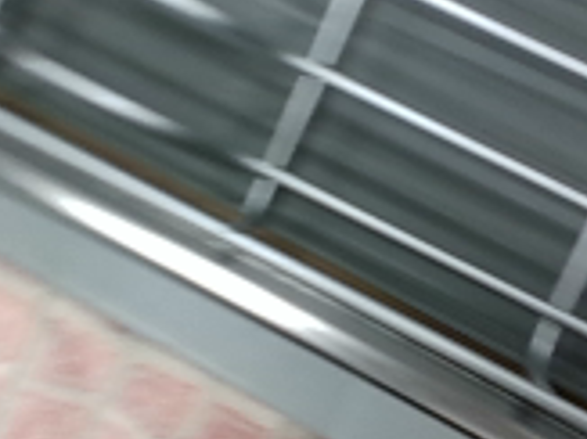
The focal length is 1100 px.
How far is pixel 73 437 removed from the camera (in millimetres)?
268

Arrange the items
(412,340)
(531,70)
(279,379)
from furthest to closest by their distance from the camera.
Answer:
(531,70), (412,340), (279,379)

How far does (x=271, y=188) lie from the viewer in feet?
1.01

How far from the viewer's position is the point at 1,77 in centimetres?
32.6

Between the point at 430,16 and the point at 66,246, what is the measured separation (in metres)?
0.13

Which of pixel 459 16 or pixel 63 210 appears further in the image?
pixel 459 16

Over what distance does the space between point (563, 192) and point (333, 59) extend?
7.4 centimetres

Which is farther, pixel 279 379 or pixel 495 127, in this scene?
pixel 495 127

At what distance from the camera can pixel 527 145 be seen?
1.013 ft

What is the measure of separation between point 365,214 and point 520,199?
0.149 ft

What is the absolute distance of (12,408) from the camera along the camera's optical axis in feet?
0.87

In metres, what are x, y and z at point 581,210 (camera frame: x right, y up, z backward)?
(0.079, 0.003, -0.307)

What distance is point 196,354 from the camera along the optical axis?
0.24 metres

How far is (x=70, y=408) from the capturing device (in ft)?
0.87

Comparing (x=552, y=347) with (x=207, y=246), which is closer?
(x=207, y=246)

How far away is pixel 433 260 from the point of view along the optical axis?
0.31 meters

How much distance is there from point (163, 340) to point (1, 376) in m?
0.05

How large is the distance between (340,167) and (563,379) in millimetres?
85

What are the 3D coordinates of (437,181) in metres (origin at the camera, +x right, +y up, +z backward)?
(0.041, 0.011, -0.313)

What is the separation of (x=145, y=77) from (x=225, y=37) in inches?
1.04

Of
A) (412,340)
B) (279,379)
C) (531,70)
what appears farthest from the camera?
(531,70)

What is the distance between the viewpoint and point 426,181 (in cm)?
31.3

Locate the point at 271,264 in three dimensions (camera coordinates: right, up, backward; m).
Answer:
(-0.005, -0.011, -0.268)
